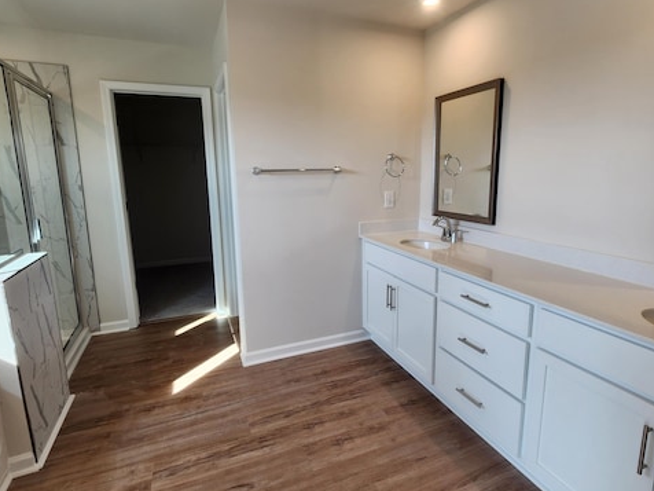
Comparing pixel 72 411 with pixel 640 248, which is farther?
pixel 72 411

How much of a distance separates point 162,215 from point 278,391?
3914mm

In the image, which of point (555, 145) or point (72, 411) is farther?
point (72, 411)

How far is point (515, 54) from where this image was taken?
2.04 metres

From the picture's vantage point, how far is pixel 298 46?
7.98 ft

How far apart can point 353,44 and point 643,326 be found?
233 centimetres

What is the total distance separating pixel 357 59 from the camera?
8.50 feet

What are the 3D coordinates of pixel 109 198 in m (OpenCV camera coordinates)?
(-1.82, -0.40, 3.13)

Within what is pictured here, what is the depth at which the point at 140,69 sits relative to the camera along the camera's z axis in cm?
303

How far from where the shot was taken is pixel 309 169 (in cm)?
257

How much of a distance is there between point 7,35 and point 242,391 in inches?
119

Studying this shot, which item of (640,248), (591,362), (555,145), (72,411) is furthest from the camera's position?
(72,411)

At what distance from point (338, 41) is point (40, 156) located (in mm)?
2332

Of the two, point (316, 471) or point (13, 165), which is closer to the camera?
point (316, 471)

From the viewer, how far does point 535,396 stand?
4.96ft

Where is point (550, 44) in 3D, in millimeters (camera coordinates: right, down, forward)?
(1157, -1038, 1849)

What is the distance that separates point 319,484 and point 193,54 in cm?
327

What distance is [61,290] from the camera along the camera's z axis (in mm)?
2897

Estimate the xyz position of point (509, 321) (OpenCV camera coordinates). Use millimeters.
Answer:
(794, 327, 1586)

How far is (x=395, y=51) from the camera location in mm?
2685

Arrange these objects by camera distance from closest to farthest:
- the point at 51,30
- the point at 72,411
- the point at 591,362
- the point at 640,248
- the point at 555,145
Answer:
the point at 591,362, the point at 640,248, the point at 555,145, the point at 72,411, the point at 51,30

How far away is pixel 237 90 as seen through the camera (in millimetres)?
2340

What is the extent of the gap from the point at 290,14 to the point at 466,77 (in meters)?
1.23
